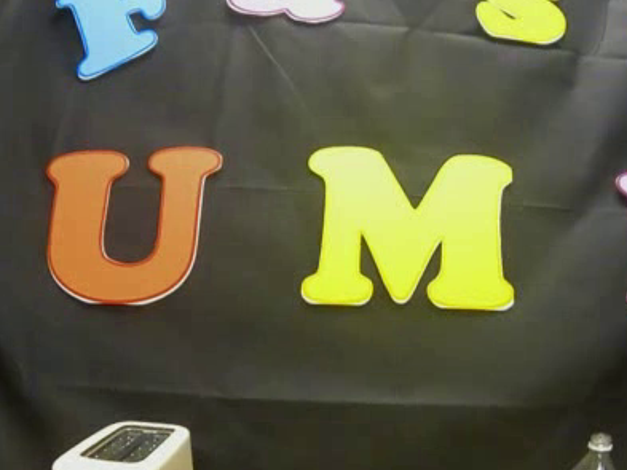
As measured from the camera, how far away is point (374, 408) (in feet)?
2.440

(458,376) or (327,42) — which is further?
(327,42)

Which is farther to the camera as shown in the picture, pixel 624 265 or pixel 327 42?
pixel 327 42

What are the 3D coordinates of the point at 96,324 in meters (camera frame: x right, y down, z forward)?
(-0.362, 0.151, 0.782)

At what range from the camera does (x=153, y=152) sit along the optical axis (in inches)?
32.98

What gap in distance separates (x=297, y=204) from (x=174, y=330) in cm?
29.8

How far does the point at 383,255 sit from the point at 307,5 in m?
0.565

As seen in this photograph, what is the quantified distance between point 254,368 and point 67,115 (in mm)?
626

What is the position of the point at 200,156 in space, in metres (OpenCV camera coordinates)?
(-0.186, -0.151, 0.824)

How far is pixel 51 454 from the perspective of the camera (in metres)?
0.731

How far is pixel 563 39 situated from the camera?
0.849 m

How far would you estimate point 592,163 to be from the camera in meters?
0.801

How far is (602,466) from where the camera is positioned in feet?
1.473

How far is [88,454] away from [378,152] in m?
0.653

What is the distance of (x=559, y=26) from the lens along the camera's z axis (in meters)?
0.861

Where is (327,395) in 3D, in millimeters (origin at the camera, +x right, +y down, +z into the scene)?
(20, 282, 755)

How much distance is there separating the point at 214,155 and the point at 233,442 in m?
0.528

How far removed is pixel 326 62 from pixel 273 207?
0.313 meters

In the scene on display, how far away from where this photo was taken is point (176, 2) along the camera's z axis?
0.903 meters

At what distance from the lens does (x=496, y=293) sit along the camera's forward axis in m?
0.774
